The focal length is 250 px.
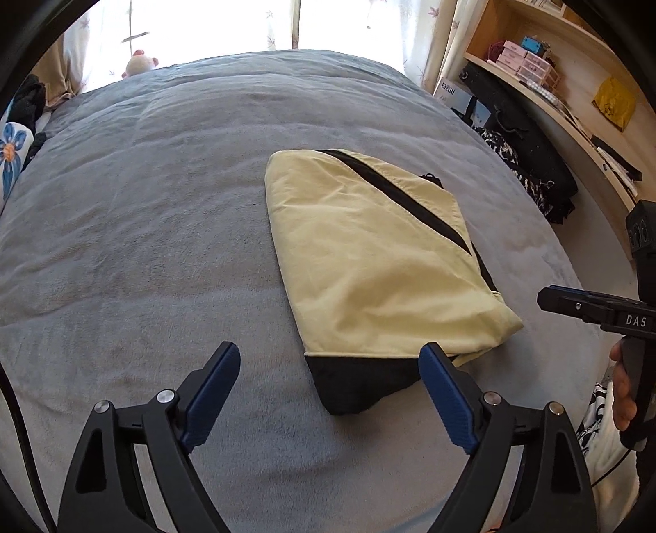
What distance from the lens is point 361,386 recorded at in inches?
8.09

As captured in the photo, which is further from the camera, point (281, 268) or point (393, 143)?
point (393, 143)

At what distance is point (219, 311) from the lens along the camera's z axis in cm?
25.0

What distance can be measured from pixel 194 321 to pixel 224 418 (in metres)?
0.106

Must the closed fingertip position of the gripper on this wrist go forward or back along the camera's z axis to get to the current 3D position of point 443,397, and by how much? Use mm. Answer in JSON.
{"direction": "back", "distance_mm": 40}

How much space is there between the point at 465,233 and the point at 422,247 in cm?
11.7

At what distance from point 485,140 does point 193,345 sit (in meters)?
1.208

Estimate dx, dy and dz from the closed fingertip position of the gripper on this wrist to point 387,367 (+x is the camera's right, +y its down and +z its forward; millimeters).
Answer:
(54, 45, 78)

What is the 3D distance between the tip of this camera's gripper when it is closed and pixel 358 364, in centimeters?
9.1

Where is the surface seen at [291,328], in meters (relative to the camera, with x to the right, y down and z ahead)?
(-0.037, 0.052, 0.257)

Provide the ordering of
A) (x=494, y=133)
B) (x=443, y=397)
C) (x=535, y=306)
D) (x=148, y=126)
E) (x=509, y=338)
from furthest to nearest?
(x=494, y=133) > (x=148, y=126) > (x=535, y=306) > (x=509, y=338) > (x=443, y=397)

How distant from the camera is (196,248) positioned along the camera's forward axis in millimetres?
280

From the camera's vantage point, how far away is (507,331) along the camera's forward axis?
0.236 meters

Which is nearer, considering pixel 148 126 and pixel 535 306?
pixel 535 306

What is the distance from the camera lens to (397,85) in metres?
0.692

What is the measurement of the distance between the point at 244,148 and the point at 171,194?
151mm

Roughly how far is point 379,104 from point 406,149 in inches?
8.68

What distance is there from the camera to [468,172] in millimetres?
491

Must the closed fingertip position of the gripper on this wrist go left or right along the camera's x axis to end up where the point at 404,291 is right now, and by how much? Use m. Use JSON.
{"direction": "right", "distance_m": 0.076}

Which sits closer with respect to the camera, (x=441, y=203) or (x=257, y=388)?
(x=257, y=388)

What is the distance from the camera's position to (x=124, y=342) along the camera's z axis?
0.676 ft

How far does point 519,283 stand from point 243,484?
49.8 centimetres

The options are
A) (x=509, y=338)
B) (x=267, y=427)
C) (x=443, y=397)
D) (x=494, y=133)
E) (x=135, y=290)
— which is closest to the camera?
(x=443, y=397)

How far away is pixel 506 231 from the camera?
1.373 ft

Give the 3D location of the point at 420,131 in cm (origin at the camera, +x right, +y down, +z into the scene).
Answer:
(24.1, -37.5, 53.4)

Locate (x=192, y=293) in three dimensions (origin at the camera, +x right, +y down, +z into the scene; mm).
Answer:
(-150, 17, 253)

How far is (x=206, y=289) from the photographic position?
10.20 inches
